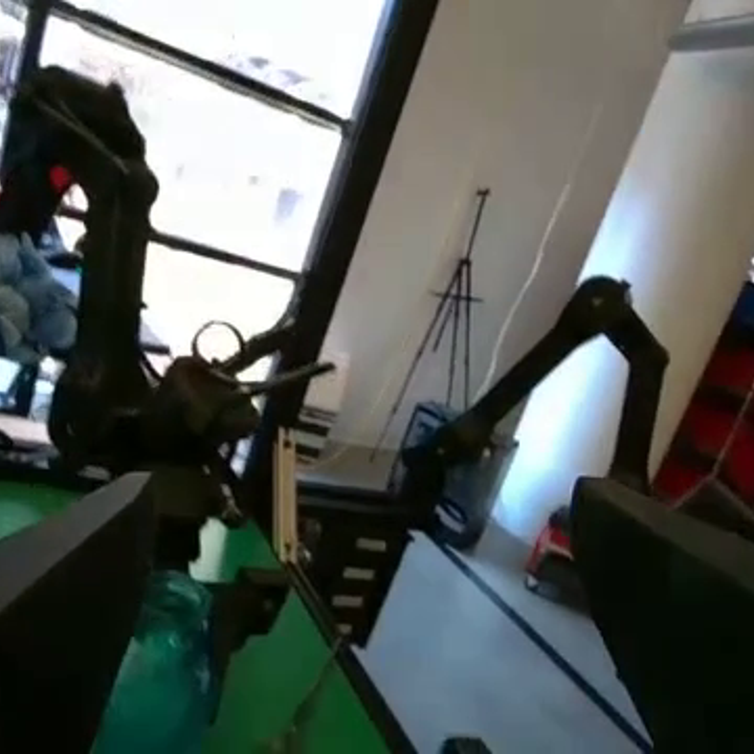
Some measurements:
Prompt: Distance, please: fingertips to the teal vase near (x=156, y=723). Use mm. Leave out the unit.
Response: 349

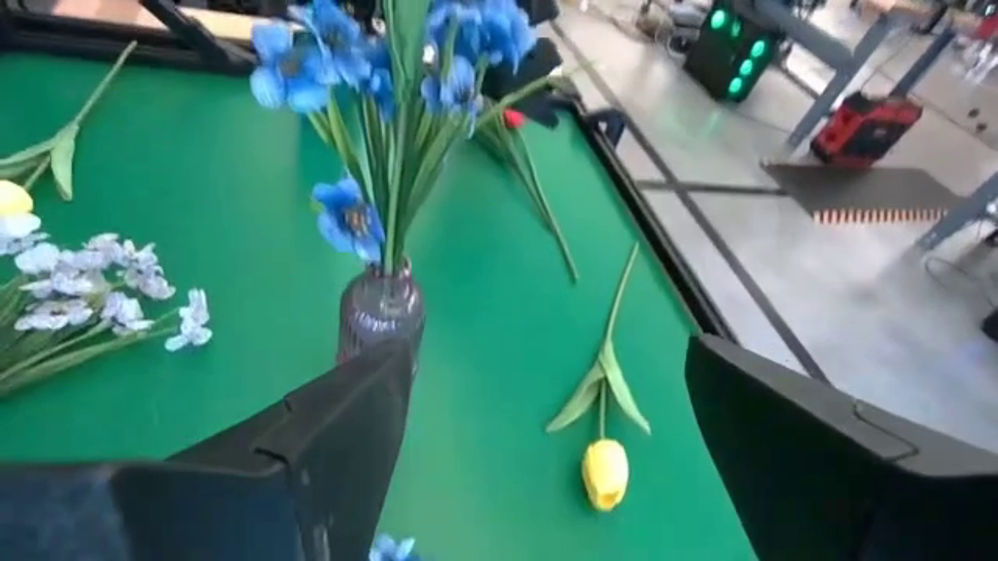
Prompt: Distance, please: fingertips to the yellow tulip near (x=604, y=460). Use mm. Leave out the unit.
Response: 300

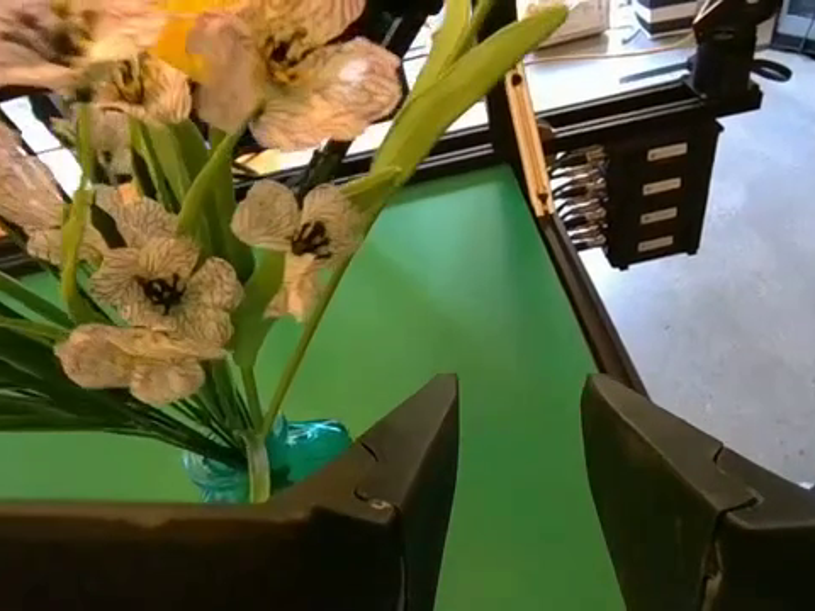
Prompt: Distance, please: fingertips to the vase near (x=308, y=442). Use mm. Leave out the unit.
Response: 177

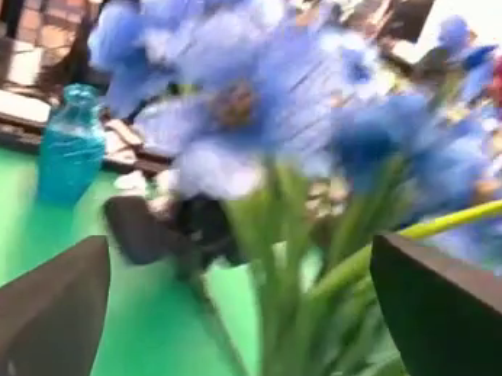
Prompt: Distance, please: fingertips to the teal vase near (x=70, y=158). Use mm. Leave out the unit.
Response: 427

